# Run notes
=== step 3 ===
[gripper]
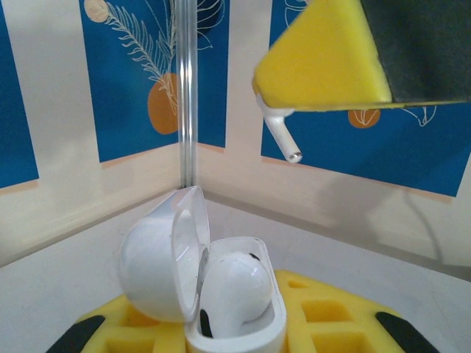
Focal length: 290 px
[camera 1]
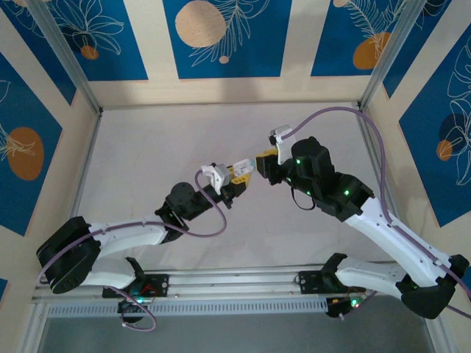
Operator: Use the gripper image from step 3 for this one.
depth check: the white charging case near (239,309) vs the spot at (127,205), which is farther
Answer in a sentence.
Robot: The spot at (127,205) is deeper.
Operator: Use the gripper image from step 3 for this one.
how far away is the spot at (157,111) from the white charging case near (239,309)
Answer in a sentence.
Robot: My estimate is 29.2 in.
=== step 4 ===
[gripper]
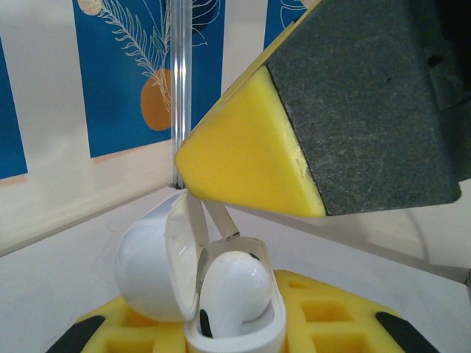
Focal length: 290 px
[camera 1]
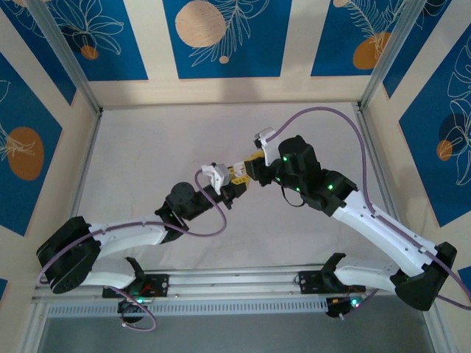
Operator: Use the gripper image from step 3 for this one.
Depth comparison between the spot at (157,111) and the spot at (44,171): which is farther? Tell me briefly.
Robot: The spot at (157,111).
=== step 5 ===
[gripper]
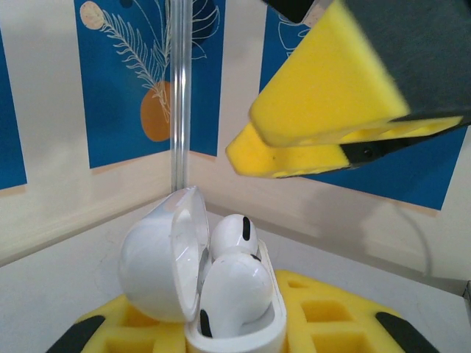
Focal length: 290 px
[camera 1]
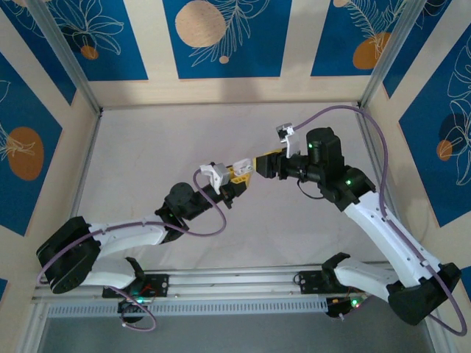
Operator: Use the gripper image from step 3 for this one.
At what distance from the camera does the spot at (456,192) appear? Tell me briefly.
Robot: 21.1 in or so.
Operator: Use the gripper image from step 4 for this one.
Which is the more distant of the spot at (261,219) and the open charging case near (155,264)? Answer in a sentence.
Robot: The spot at (261,219) is the more distant one.
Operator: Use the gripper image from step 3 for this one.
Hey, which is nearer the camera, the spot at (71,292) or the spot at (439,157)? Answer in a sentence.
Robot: The closer one is the spot at (71,292).
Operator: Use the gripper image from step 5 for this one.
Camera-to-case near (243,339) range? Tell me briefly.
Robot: 2.2 in or so.
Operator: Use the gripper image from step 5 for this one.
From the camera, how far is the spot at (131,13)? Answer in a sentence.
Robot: It's roughly 25.2 in from the lens.
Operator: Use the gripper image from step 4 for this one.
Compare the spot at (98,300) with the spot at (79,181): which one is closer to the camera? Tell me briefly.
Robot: Looks like the spot at (98,300).
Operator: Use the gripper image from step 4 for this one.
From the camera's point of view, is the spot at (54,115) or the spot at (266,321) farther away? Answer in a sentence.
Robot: The spot at (54,115) is deeper.
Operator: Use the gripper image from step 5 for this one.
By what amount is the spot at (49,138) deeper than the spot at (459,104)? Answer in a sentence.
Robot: The spot at (49,138) is 18.6 in farther back.
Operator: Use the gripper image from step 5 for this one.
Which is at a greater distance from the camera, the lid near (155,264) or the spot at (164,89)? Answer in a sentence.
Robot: The spot at (164,89) is more distant.
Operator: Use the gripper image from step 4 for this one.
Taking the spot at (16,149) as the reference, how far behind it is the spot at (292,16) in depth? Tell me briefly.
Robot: 4.2 in behind.
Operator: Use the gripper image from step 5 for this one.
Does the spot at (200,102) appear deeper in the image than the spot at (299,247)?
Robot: yes
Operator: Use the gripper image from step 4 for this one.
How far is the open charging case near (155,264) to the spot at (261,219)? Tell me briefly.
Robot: Around 25.3 in, point to point.
